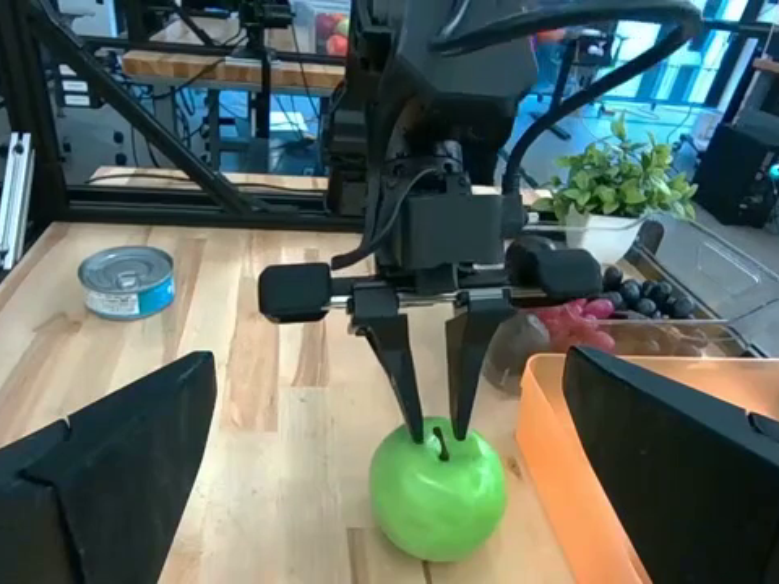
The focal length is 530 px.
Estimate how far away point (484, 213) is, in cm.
23.7
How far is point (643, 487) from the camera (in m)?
0.083
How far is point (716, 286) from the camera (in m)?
0.529
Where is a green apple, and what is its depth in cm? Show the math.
Pixel: (437, 479)
Edge pixels: (370, 489), (503, 489)
Span in pixels = 503 - 370 = 133 px
Physical span ≈ 7.6 cm
Distance from the camera = focal length × physical span / span in pixels = 530 × 7.6 / 133 = 30.3 cm
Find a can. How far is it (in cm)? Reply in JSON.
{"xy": [125, 274], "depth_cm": 49.2}
